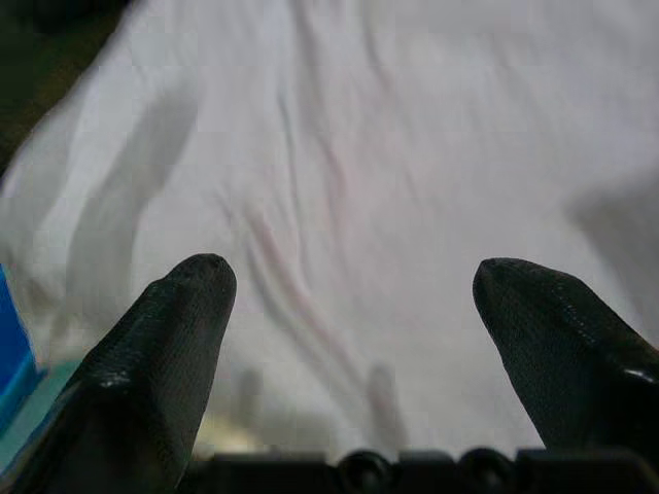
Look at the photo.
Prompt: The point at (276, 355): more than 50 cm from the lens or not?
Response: no

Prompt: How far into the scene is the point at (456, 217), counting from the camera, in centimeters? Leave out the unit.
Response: 23.6

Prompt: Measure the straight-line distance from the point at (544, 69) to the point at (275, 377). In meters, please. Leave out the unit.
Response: 0.249

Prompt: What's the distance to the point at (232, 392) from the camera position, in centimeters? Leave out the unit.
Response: 25.5

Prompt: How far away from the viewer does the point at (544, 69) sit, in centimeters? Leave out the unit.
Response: 25.6

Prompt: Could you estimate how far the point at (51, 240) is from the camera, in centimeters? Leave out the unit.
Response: 35.9

